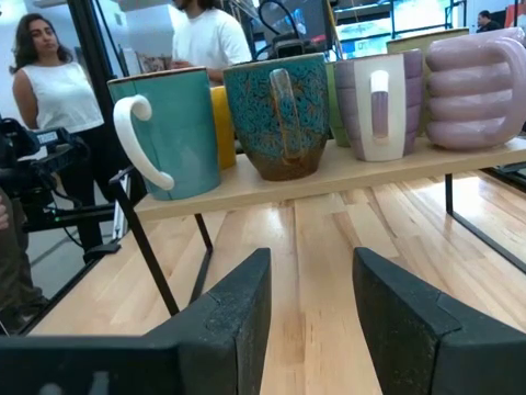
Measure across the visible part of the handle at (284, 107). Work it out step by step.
Real size ~ 8.4 cm
Opposite edges: (277, 69), (296, 161)
Size in the image = sqrt((296 - 277)**2 + (161 - 69)**2) = 94 px
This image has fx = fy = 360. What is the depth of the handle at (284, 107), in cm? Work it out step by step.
Depth = focal length * real size / size in the image = 360 * 8.4 / 94 = 32.2 cm
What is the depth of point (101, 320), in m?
0.43
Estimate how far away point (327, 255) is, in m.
0.50
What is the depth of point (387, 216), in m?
0.59
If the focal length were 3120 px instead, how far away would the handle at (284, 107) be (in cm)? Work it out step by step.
Depth = focal length * real size / size in the image = 3120 * 8.4 / 94 = 278.8 cm
